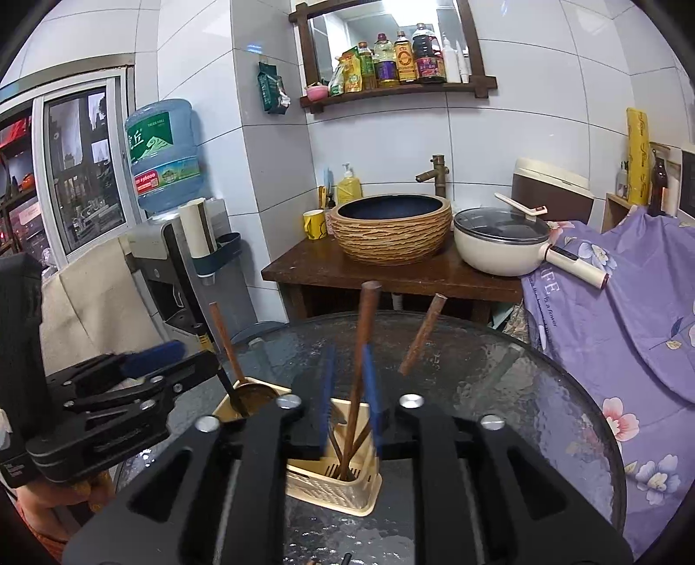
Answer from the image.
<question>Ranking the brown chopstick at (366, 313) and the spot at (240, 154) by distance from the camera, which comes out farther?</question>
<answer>The spot at (240, 154)</answer>
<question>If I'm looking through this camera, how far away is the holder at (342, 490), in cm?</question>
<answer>16 cm</answer>
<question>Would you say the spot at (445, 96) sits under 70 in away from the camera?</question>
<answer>Yes</answer>
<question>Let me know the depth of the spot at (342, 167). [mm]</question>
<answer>1067 mm</answer>
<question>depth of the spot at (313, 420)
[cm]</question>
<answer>7 cm</answer>
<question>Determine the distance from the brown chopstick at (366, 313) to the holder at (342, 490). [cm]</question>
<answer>14 cm</answer>
